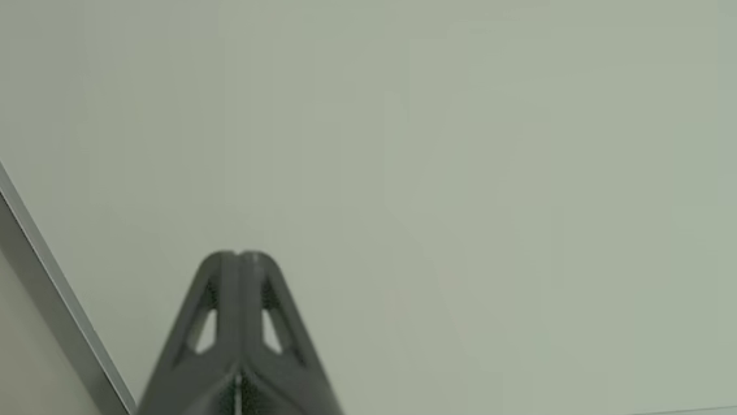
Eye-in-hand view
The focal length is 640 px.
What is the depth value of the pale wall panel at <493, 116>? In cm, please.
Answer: 62.7 cm.
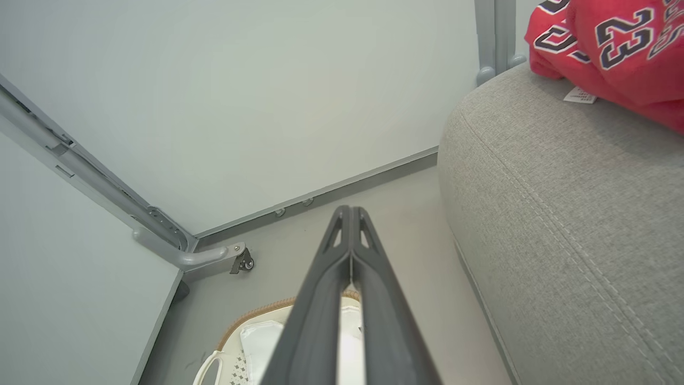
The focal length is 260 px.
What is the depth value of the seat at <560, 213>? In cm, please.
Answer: 19.4 cm.
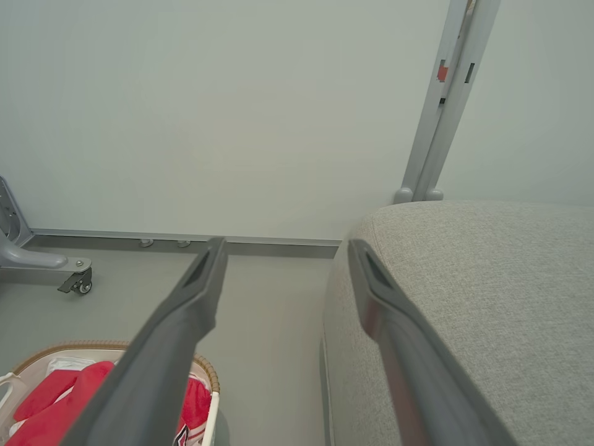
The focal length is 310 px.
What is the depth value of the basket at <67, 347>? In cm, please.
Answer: 41.9 cm.
